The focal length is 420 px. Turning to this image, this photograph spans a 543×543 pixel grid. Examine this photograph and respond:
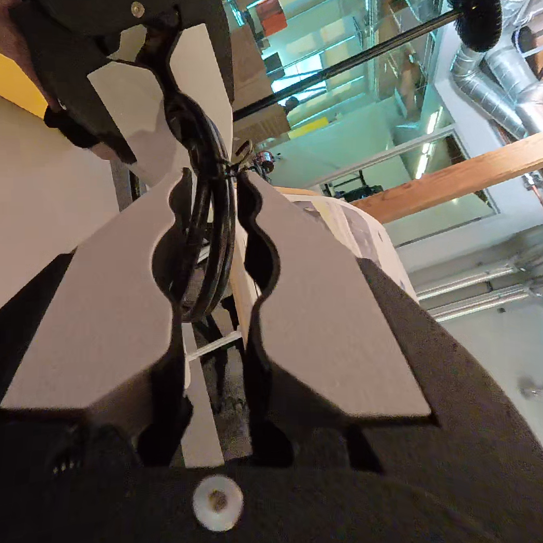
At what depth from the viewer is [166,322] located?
0.255ft

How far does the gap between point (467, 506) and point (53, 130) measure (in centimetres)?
61.8

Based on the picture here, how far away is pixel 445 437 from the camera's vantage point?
0.07 metres

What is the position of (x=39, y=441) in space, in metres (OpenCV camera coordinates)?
(-0.034, 0.024, 0.059)

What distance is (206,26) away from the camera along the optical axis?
0.18 meters

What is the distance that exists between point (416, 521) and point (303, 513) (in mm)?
13

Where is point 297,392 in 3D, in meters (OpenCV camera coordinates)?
(0.003, 0.019, 0.072)

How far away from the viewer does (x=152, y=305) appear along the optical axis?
80 mm

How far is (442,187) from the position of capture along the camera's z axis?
2.82 meters

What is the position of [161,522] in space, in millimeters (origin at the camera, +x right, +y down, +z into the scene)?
(-13, 28, 51)

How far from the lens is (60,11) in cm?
13.5

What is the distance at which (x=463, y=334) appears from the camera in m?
4.49

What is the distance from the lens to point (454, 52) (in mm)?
3750

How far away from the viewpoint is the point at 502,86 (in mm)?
3498
